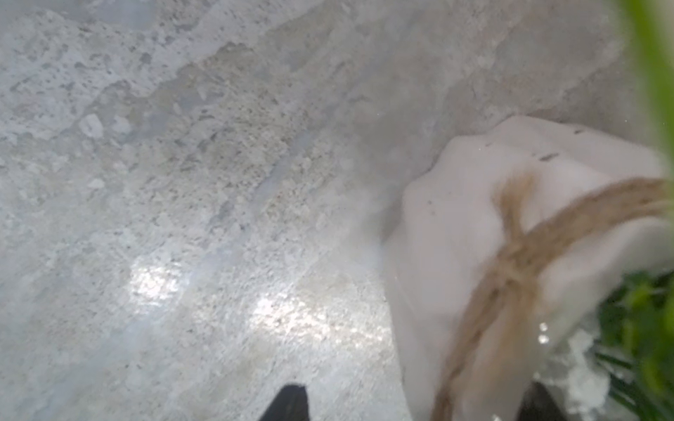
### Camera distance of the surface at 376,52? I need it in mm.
131 millimeters

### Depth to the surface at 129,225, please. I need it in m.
0.147 meters

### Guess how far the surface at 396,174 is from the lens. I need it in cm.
14.3 centimeters

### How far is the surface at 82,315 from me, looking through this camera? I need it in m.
0.156 meters

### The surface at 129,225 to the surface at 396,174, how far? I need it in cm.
7.7 centimeters

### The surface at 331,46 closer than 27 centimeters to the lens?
yes

